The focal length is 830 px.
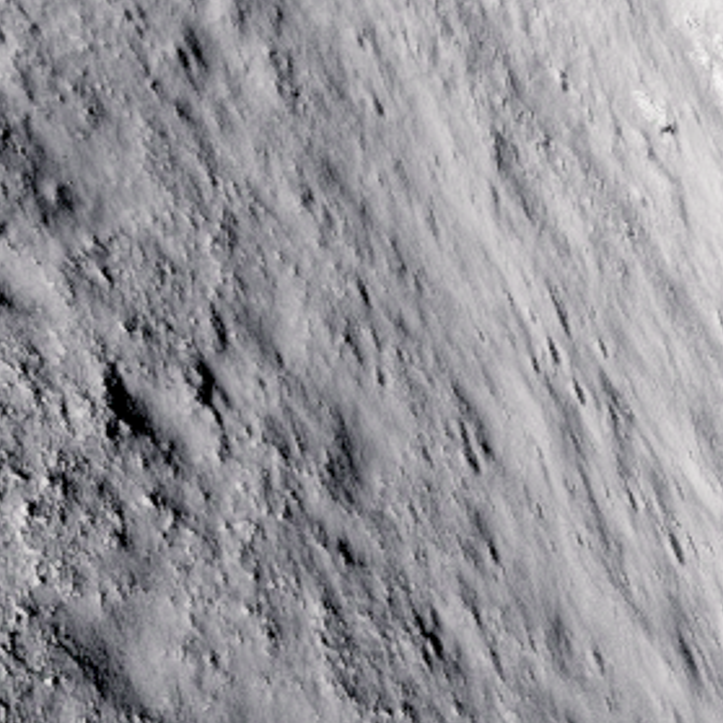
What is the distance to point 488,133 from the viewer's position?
1861cm

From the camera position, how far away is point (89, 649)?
22.2ft

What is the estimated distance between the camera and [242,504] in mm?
8498

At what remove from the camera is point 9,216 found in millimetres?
8254

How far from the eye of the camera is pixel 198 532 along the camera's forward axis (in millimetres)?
7973

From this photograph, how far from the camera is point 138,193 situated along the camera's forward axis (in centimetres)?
964

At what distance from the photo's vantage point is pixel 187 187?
10278 millimetres

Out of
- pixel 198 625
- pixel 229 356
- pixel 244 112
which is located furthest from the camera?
pixel 244 112

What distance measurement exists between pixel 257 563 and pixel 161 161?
15.7 feet

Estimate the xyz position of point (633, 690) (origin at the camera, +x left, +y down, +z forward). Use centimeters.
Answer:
(-417, 501, 1213)

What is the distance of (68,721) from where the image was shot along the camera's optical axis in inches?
253

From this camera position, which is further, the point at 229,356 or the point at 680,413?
the point at 680,413

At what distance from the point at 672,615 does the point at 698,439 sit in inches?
233

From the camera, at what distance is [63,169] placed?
9010mm

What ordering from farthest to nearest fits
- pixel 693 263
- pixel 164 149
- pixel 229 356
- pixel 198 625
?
pixel 693 263 → pixel 164 149 → pixel 229 356 → pixel 198 625

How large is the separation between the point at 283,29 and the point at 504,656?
33.5 feet

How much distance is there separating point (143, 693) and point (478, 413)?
23.0ft

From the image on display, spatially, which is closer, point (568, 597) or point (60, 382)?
point (60, 382)

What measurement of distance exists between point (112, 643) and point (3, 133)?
4.89m

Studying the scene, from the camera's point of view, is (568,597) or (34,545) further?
(568,597)

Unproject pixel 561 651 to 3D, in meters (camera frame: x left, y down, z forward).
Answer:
(-2.81, 4.01, 11.23)

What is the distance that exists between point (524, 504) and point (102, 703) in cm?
727

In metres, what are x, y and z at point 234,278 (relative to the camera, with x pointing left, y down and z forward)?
(1.36, -0.97, 10.09)
